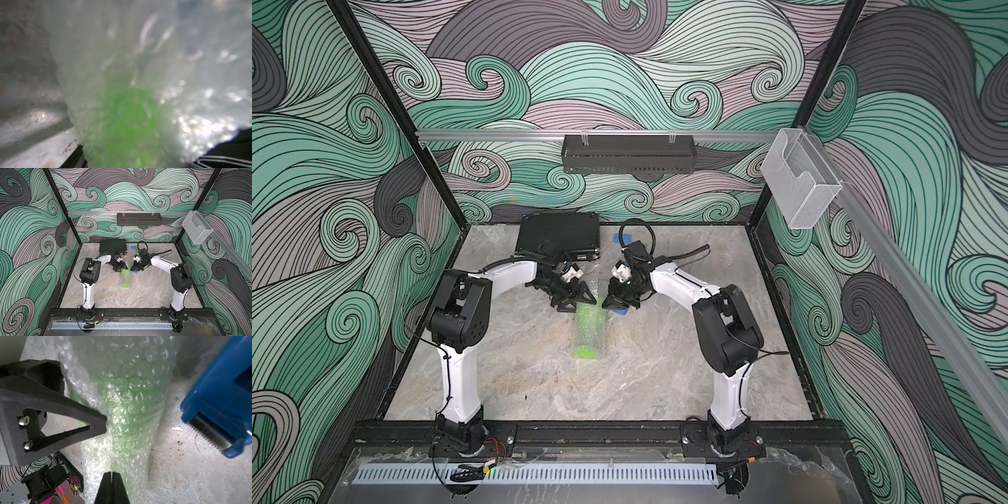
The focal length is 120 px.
For the fingertips to be even with the bubble wrap @ (130, 347), the arm must advance 26 mm.
For a straight-on approach to the bubble wrap @ (130, 347), shift the end effector 13 mm to the right and 85 mm up.
To bring the tool in line with the blue tape dispenser @ (235, 385), nudge it right.
In this camera frame, the fingers aim at the blue tape dispenser @ (235, 385) once they move up.
